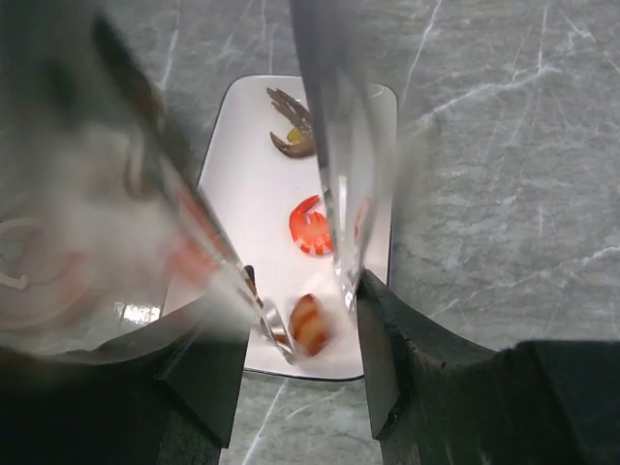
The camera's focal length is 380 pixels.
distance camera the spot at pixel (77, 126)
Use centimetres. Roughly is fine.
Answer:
Depth: 37 cm.
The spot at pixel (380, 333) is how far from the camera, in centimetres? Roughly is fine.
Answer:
About 9 cm from the camera.
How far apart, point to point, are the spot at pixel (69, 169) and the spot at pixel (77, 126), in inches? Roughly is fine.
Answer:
Close to 2 in.
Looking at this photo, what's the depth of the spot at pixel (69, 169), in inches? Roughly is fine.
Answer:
Estimated at 14 in.
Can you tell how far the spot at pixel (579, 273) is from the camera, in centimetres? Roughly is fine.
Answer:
I'd estimate 29 cm.
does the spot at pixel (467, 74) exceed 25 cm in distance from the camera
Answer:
Yes.
